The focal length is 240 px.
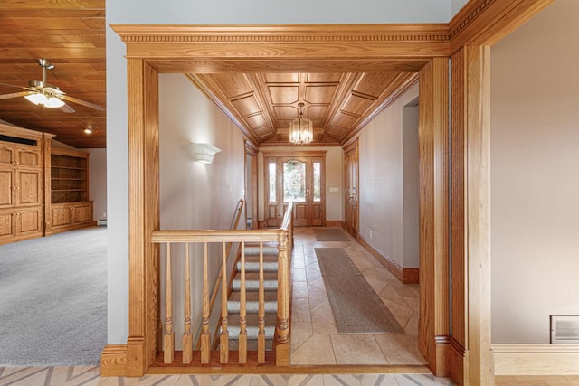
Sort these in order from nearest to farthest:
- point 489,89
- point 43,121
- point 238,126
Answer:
point 489,89
point 238,126
point 43,121

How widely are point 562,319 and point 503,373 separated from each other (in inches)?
21.4

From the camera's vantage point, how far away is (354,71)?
180 centimetres

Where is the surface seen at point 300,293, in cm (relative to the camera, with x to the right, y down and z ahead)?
(14, 121, 291)

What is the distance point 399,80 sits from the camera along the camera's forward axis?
10.0 feet

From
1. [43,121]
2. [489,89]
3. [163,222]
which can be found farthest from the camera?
[43,121]

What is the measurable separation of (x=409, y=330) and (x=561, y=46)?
2.37 metres

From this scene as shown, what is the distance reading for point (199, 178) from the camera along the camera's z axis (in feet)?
9.60

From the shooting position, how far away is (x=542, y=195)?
164 cm

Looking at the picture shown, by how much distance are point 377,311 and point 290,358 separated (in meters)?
1.11

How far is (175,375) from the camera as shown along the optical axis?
157cm

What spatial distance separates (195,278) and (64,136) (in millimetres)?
7008

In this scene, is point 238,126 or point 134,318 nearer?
point 134,318

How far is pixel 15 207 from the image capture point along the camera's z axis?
211 inches

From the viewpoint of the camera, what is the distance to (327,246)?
5.12m

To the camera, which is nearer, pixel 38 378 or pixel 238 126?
pixel 38 378

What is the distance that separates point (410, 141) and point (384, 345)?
2.48 metres

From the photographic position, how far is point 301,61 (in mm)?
1632

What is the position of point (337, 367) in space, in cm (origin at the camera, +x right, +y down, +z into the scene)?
(32, 117, 162)

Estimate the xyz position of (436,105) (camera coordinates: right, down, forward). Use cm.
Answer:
(96, -57, 158)

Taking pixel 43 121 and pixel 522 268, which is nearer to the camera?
pixel 522 268

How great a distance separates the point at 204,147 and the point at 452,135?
7.60 ft

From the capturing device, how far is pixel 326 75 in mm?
3434
